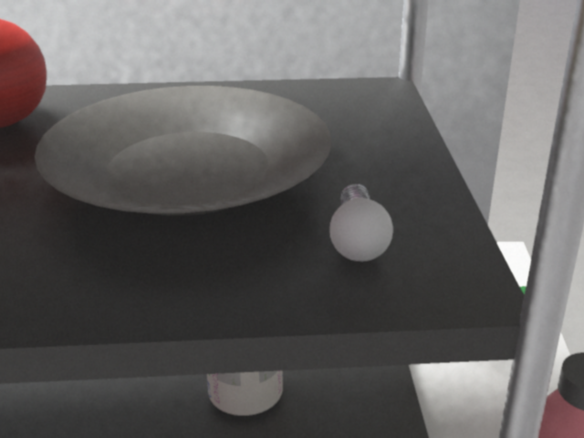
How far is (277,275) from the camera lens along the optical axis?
1.148 feet

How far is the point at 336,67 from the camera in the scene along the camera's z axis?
886 millimetres

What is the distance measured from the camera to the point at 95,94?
1.739 ft

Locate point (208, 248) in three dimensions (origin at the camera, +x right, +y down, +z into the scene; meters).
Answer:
(-0.039, 0.014, 0.369)

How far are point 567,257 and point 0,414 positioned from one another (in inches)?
16.62

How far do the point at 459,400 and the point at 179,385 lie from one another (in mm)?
208

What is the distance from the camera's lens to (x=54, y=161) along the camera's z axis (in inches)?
16.08

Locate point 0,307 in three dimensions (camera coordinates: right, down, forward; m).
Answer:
(-0.120, 0.037, 0.331)

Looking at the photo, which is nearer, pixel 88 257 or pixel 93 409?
pixel 88 257

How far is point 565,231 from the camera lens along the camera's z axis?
287 millimetres

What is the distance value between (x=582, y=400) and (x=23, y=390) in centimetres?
38.9

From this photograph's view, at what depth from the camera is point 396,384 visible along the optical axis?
58.1 cm

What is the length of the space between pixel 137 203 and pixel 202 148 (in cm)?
7.9

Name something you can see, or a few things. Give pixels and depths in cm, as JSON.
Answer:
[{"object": "plate", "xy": [182, 150], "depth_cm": 44.8}, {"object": "bulb", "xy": [360, 225], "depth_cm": 34.2}]

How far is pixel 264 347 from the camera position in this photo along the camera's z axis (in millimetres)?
316

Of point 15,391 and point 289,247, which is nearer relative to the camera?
point 289,247

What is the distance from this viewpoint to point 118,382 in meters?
0.585

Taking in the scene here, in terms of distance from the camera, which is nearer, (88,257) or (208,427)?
(88,257)
